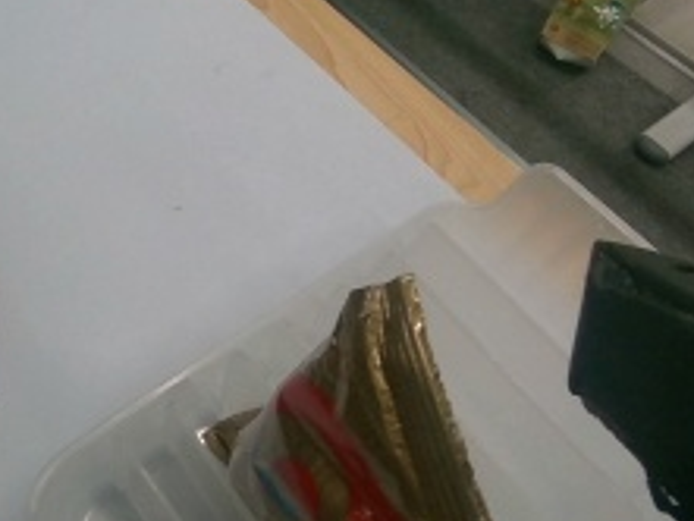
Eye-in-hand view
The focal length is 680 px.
In this image, is the point at [117, 45] over 80 centimeters away from the camera? (Y/N) Answer: N
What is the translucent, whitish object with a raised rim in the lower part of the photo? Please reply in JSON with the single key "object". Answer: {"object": "plastic container"}
The spot located at [375, 484] nearer to the lens than the point at [661, 208]? (Y/N) Answer: Y
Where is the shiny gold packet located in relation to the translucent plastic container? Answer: The shiny gold packet is in the translucent plastic container.
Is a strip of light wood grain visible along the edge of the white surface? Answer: Yes, a strip of light wood grain is visible along the edge of the white surface.
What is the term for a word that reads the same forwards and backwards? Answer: A palindrome
Distance between the spot located at [375, 484] and the point at [51, 312] please
Measure in cm. Answer: 22.0 centimeters
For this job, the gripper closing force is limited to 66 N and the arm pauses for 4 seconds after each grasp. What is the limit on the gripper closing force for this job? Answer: 66 N
